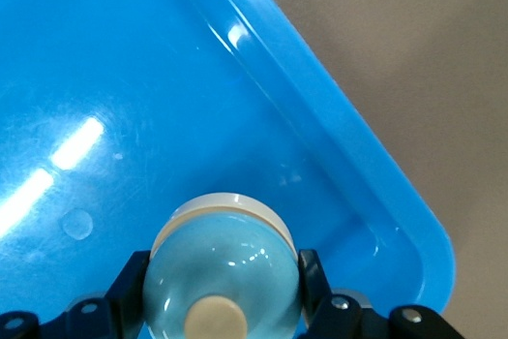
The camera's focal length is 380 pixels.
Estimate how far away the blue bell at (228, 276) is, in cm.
13.3
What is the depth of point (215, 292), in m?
0.12
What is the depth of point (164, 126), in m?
0.18
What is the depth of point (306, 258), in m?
0.14
